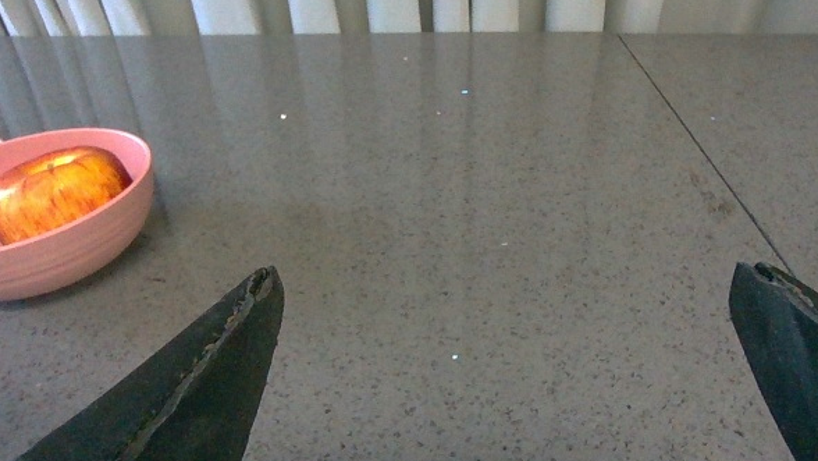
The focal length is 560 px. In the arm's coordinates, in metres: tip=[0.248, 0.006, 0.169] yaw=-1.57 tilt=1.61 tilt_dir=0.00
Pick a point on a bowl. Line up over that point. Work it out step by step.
Bowl: pixel (77, 233)
Where the gripper would land: below the image
Error right in the image ≈ -0.204 m
Error up in the image ≈ 0.158 m
Image right, in the arm's axes = (cos(yaw), sin(yaw)) = (cos(-1.57), sin(-1.57)) = (0.001, -1.000)
Image up, in the arm's axes = (-sin(yaw), cos(yaw)) = (1.000, 0.001)
Move = error right × image right + error up × image up = -0.204 × (0.001, -1.000) + 0.158 × (1.000, 0.001) = (0.158, 0.204) m
Goal = tip + move = (0.248, 0.006) + (0.158, 0.204) = (0.406, 0.210) m
Length of the move = √(0.158² + 0.204²) = 0.258 m
Lined up to begin with (within 0.02 m)? 0.258 ≥ 0.02, so no
